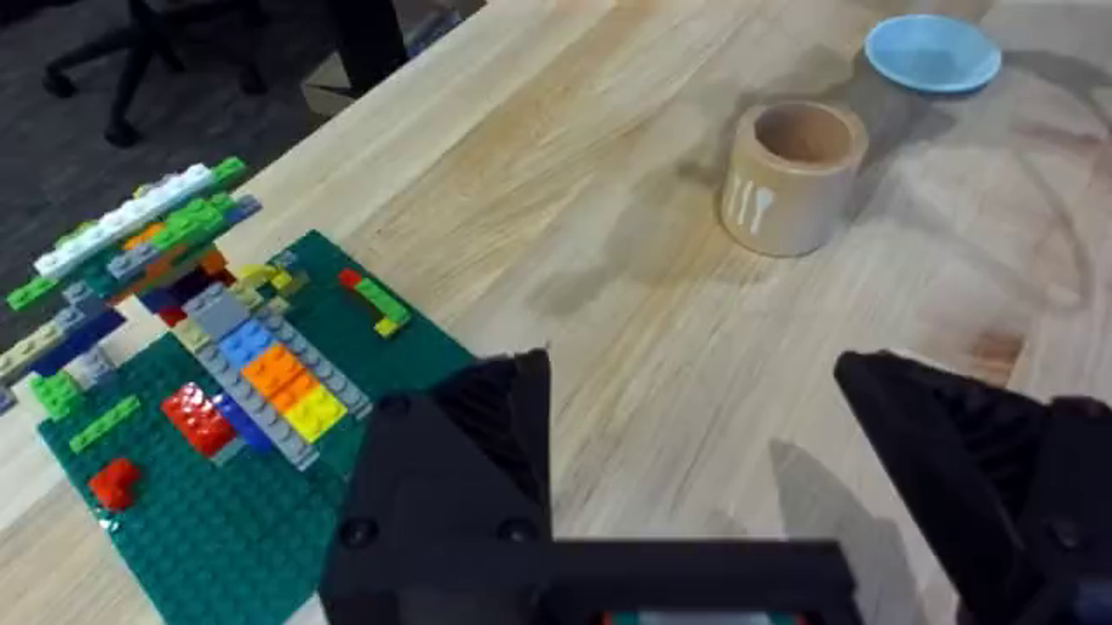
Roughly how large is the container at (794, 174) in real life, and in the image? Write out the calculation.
Physical size ~ 7.7 cm
Edge pixels: (762, 254), (813, 101)
Size in pixels = sqrt((813 - 762)**2 + (254 - 101)**2) = 161 px
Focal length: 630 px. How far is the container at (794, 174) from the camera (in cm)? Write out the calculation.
Depth = focal length * physical size / size in pixels = 630 * 7.7 / 161 = 30.1 cm
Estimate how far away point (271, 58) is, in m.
2.018
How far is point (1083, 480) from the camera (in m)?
0.132
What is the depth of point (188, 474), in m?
0.275
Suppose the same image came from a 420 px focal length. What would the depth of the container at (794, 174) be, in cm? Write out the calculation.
Depth = focal length * physical size / size in pixels = 420 * 7.7 / 161 = 20.1 cm
